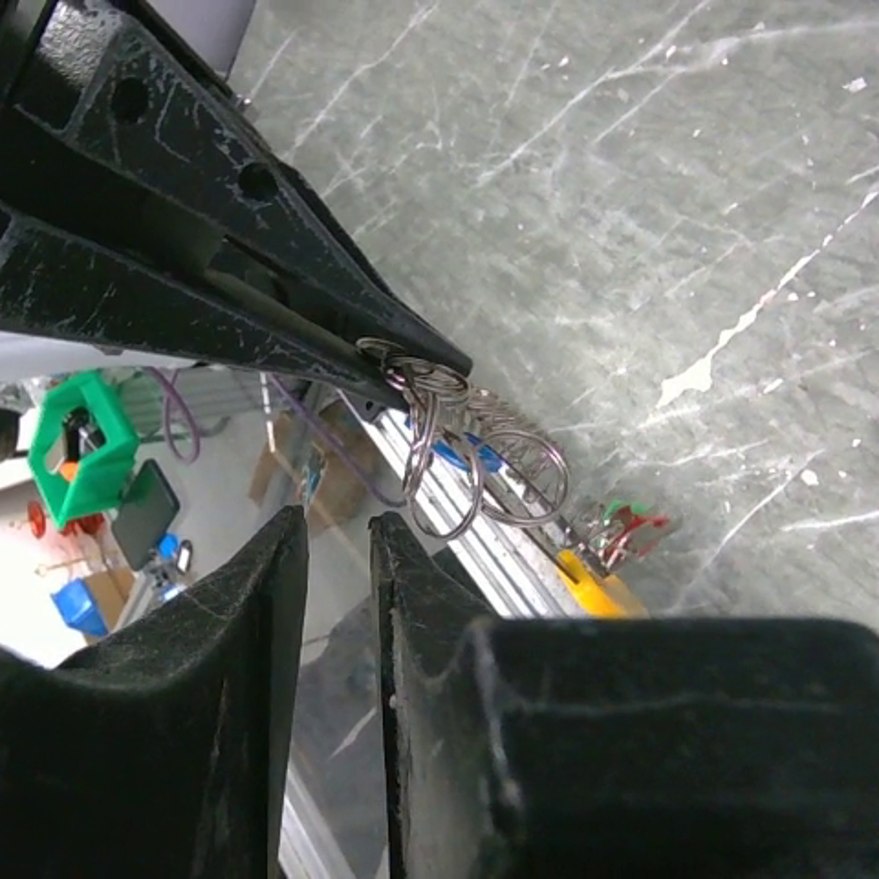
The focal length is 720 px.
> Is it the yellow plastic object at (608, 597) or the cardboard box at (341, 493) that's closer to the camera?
The yellow plastic object is nearer the lens.
